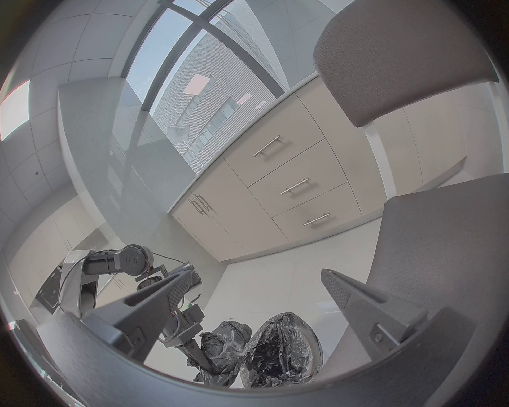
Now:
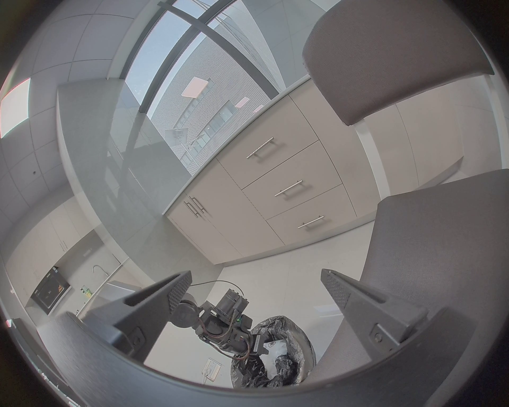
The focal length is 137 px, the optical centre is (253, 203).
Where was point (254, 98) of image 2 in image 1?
[256, 95]
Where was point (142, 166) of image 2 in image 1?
[145, 164]
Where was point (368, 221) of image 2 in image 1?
[372, 218]
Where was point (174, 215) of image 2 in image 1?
[179, 213]
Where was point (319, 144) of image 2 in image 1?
[325, 142]
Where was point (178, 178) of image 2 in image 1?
[181, 176]
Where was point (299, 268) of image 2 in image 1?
[304, 264]
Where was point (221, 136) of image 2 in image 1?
[225, 133]
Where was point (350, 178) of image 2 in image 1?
[355, 177]
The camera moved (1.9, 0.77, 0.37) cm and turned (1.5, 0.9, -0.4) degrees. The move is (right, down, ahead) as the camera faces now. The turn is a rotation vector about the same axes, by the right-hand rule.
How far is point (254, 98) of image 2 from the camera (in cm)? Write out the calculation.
In image 1: (256, 95)
Lens distortion: too large to triangulate
Depth: about 85.0 cm
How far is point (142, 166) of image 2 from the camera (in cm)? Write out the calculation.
In image 1: (145, 164)
Lens distortion: too large to triangulate
Depth: about 105.0 cm
